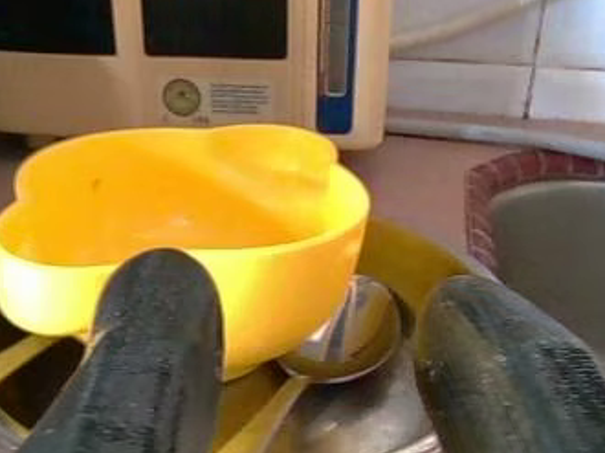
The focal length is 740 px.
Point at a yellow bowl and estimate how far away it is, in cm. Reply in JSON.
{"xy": [257, 198], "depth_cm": 25.8}
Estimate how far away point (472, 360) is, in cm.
8.0
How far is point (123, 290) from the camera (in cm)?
8.9
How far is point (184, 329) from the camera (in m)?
0.081
